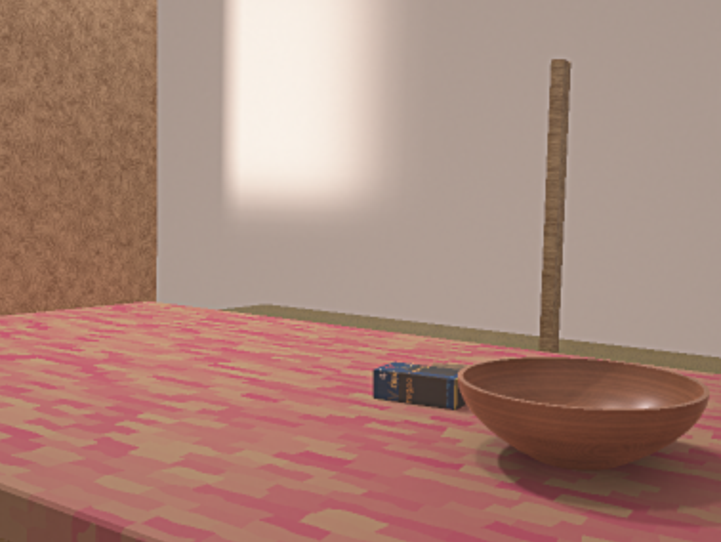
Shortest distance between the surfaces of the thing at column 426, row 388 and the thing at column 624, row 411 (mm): 55
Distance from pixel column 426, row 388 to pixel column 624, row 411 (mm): 218
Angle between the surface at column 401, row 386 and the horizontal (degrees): 90
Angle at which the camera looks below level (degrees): 4
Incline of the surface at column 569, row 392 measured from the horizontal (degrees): 48
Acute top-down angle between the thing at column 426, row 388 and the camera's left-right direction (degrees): 30
